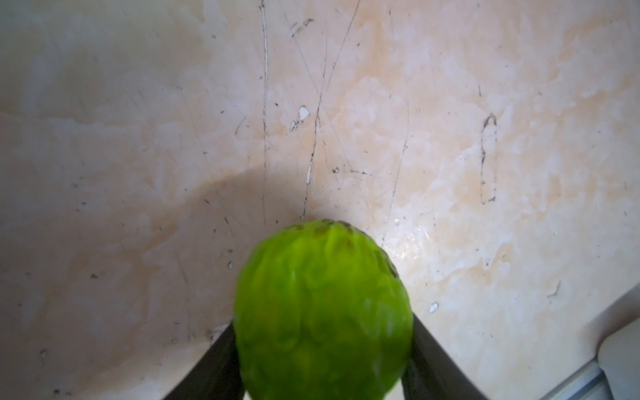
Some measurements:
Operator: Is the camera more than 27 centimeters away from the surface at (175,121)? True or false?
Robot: False
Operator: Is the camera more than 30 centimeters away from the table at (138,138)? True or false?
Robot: False
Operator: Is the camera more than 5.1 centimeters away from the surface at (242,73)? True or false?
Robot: True
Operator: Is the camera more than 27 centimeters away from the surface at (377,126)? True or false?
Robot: False
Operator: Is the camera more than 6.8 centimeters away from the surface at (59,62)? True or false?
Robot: True
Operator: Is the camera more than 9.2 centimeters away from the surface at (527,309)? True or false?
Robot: True
